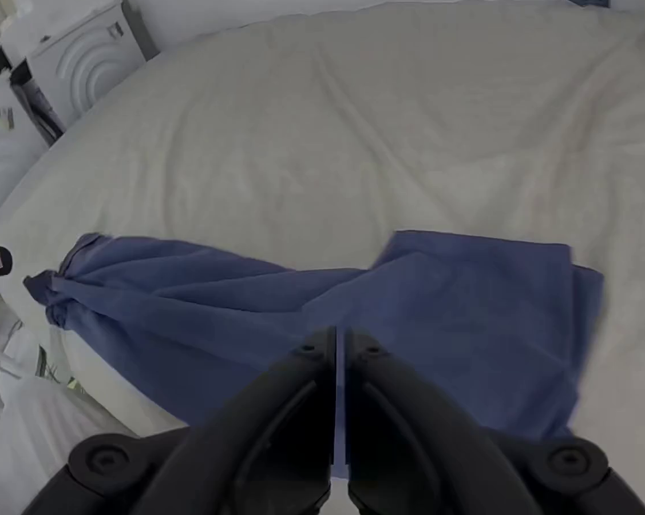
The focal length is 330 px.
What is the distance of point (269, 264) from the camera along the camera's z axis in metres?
0.332

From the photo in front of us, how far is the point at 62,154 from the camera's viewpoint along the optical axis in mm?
746

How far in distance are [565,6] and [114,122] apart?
135.4 cm

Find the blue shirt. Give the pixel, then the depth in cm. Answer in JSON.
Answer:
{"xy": [446, 307], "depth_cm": 24.2}

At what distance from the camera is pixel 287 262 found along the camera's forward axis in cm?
33.3

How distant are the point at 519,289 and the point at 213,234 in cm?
33.0

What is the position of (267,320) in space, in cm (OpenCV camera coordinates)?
(-4.7, 5.5, 27.6)

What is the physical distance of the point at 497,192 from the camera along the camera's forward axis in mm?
304

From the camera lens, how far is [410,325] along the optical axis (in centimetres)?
24.2

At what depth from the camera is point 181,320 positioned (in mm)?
302

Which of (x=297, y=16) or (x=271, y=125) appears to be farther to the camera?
(x=297, y=16)

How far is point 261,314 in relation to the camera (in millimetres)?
284

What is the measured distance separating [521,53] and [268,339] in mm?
624

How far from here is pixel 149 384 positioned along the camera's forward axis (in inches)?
11.16

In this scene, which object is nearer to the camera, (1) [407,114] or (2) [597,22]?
(1) [407,114]

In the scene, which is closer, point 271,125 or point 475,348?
point 475,348

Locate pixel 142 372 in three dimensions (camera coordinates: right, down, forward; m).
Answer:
(-0.180, 0.124, 0.291)

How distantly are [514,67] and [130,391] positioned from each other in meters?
0.711
